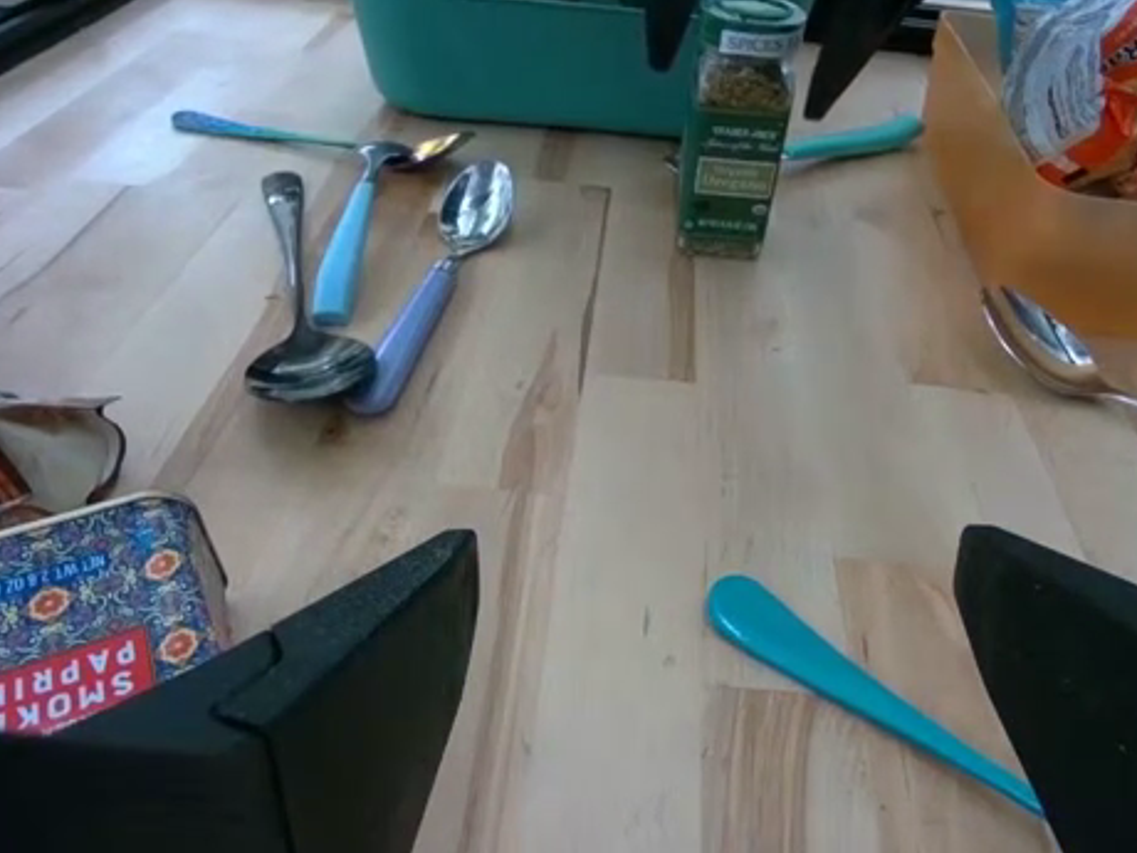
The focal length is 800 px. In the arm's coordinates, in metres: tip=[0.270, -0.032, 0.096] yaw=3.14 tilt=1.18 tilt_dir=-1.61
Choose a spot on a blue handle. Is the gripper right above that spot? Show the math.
Blue handle: pixel (757, 624)
Where the gripper would land: below the image
Error right in the image ≈ 0.032 m
Error up in the image ≈ 0.065 m
Image right, in the arm's axes = (cos(yaw), sin(yaw)) = (cos(3.14), sin(3.14)) = (-1.000, 0.002)
Image up, in the arm's axes = (-sin(yaw), cos(yaw)) = (-0.002, -1.000)
Move = error right × image right + error up × image up = 0.032 × (-1.000, 0.002) + 0.065 × (-0.002, -1.000) = (-0.032, -0.065) m
Target = tip + move = (0.270, -0.032) + (-0.032, -0.065) = (0.238, -0.097) m
Distance to move = √((-0.032)² + (-0.065)²) = 0.072 m
Lined up (within 0.02 m)? 0.072 ≥ 0.02, so no
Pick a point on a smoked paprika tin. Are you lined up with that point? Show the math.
Smoked paprika tin: pixel (33, 621)
Where the gripper would land: below the image
Error right in the image ≈ -0.135 m
Error up in the image ≈ 0.028 m
Image right, in the arm's axes = (cos(yaw), sin(yaw)) = (cos(3.14), sin(3.14)) = (-1.000, 0.002)
Image up, in the arm's axes = (-sin(yaw), cos(yaw)) = (-0.002, -1.000)
Move = error right × image right + error up × image up = -0.135 × (-1.000, 0.002) + 0.028 × (-0.002, -1.000) = (0.135, -0.028) m
Target = tip + move = (0.270, -0.032) + (0.135, -0.028) = (0.405, -0.060) m
Distance to move = √(0.135² + (-0.028)²) = 0.138 m
Lined up (within 0.02 m)? 0.138 ≥ 0.02, so no
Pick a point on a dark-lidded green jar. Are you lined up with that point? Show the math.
Dark-lidded green jar: pixel (752, 25)
Where the gripper would land: below the image
Error right in the image ≈ 0.032 m
Error up in the image ≈ 0.269 m
Image right, in the arm's axes = (cos(yaw), sin(yaw)) = (cos(3.14), sin(3.14)) = (-1.000, 0.002)
Image up, in the arm's axes = (-sin(yaw), cos(yaw)) = (-0.002, -1.000)
Move = error right × image right + error up × image up = 0.032 × (-1.000, 0.002) + 0.269 × (-0.002, -1.000) = (-0.033, -0.269) m
Target = tip + move = (0.270, -0.032) + (-0.033, -0.269) = (0.237, -0.301) m
Distance to move = √((-0.033)² + (-0.269)²) = 0.271 m
Lined up (within 0.02 m)? 0.271 ≥ 0.02, so no
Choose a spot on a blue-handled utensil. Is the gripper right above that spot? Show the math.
Blue-handled utensil: pixel (478, 201)
Where the gripper would land: below the image
Error right in the image ≈ -0.081 m
Error up in the image ≈ 0.278 m
Image right, in the arm's axes = (cos(yaw), sin(yaw)) = (cos(3.14), sin(3.14)) = (-1.000, 0.002)
Image up, in the arm's axes = (-sin(yaw), cos(yaw)) = (-0.002, -1.000)
Move = error right × image right + error up × image up = -0.081 × (-1.000, 0.002) + 0.278 × (-0.002, -1.000) = (0.080, -0.278) m
Target = tip + move = (0.270, -0.032) + (0.080, -0.278) = (0.350, -0.310) m
Distance to move = √(0.080² + (-0.278)²) = 0.289 m
Lined up (within 0.02 m)? 0.289 ≥ 0.02, so no
